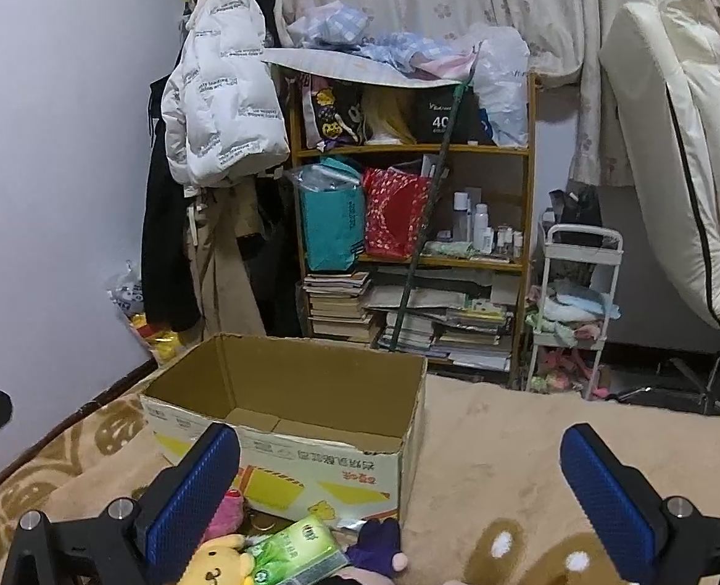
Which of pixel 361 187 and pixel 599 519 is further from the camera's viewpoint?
pixel 361 187

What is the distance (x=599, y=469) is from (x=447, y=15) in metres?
1.44

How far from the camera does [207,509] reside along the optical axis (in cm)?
8.0

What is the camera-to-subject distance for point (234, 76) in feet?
2.66

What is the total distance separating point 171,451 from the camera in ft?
1.03

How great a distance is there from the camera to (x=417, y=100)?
3.114ft

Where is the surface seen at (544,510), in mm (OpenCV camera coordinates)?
(171, 206, 286)

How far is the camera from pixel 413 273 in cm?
98.6

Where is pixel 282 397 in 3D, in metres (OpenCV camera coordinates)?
(-0.093, 0.121, 0.430)

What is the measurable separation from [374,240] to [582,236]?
1.900 ft

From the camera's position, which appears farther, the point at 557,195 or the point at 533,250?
the point at 533,250

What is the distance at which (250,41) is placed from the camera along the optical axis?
0.85m

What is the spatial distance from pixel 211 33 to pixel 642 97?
1.09 m

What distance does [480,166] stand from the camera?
113.1 cm

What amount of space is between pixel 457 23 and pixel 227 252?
1.11 metres

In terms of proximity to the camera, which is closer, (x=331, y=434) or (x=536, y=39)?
(x=331, y=434)

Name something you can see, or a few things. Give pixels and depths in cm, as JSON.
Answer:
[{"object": "green tissue pack", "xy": [292, 558], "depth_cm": 23.0}, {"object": "cluttered wooden shelf", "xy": [415, 240], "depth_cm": 106.2}, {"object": "cream recliner chair", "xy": [711, 203], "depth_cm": 45.9}, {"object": "small white cart", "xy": [575, 302], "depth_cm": 87.6}]

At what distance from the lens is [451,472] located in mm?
353
